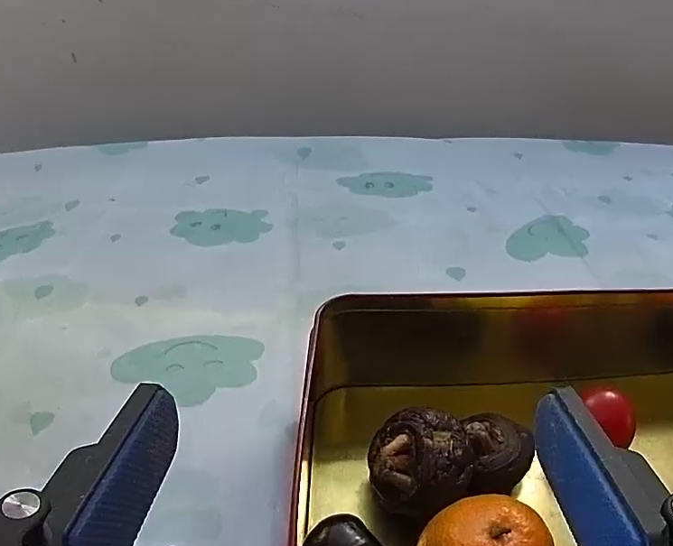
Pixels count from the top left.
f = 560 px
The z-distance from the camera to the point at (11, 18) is 49.7 centimetres.
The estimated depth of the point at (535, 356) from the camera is 21.7 centimetres.
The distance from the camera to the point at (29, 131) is 56.9 centimetres.
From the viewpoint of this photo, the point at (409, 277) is 29.9 centimetres away.
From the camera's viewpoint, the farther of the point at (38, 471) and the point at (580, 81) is the point at (580, 81).
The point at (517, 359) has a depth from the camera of 21.8 centimetres.
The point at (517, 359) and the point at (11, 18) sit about 61.0 centimetres from each other.
